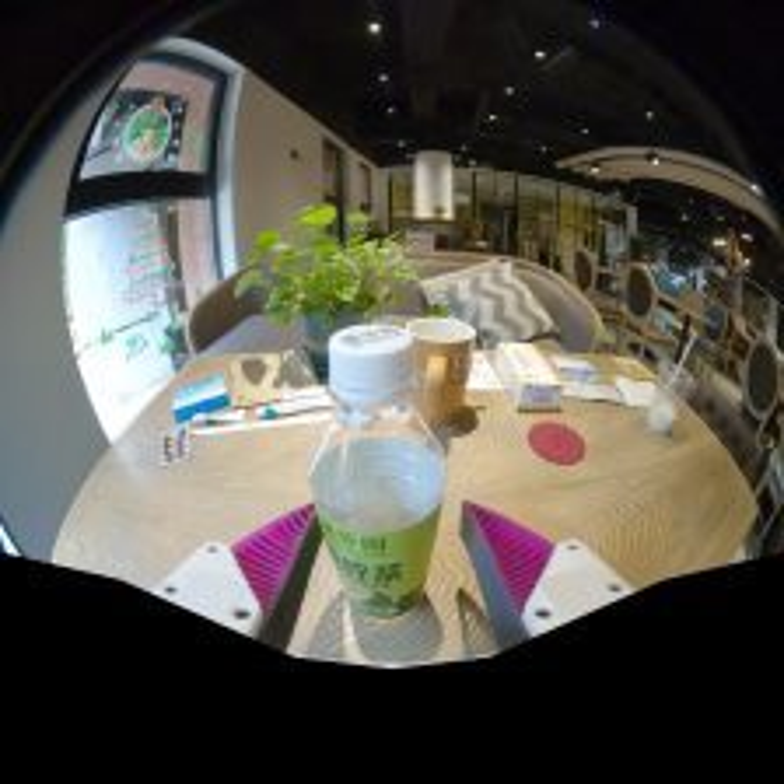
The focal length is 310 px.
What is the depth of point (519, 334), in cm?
119.6
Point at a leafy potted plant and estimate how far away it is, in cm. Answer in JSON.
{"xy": [323, 281], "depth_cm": 45.5}
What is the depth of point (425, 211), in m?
4.485
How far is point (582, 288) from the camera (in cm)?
251.6
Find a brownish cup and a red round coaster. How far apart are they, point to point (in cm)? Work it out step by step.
Brownish cup: at (442, 348), depth: about 34.6 cm
Red round coaster: at (561, 446), depth: about 36.7 cm
Offset in the image plane: about 21.2 cm
Depth offset = 36.7 - 34.6 = 2.1 cm
Straight-line distance = sqrt(offset in the image plane^2 + depth offset^2) = sqrt(21.2^2 + 2.1^2) = 21.3 cm
